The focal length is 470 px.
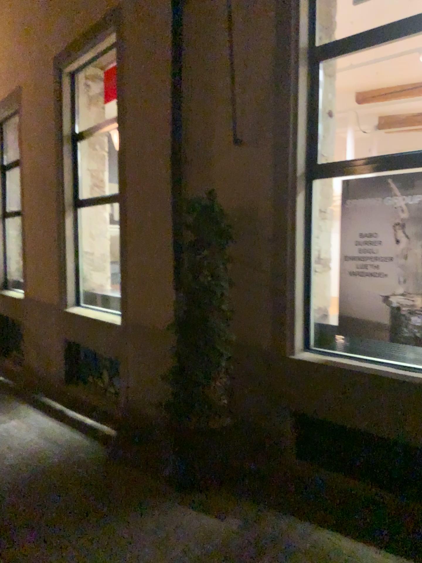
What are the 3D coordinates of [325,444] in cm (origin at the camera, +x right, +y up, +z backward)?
(83, -122, -342)

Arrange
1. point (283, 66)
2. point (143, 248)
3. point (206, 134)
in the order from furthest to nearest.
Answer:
point (143, 248), point (206, 134), point (283, 66)

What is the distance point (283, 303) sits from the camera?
354cm

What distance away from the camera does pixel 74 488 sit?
11.4 ft

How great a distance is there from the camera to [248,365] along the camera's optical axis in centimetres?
371

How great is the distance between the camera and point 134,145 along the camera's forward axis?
4641mm

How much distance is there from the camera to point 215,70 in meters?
3.86

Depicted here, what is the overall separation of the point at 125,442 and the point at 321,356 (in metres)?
1.95

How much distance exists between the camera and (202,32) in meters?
3.94

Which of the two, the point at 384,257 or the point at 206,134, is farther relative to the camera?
the point at 206,134

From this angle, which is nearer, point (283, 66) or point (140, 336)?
point (283, 66)

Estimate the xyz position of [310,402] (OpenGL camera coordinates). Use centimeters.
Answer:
(72, -91, -339)

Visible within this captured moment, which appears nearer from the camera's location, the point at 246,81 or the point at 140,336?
the point at 246,81

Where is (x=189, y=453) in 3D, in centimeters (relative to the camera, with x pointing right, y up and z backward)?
(-15, -128, -342)

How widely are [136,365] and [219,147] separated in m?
2.27

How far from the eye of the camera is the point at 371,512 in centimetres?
293

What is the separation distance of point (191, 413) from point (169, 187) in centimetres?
198

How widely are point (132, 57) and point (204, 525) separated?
13.5 ft

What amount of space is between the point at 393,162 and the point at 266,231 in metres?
1.01

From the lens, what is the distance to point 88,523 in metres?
3.01

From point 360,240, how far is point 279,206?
2.06ft

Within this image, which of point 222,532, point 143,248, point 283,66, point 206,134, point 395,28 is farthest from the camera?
point 143,248

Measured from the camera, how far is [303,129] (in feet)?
11.3
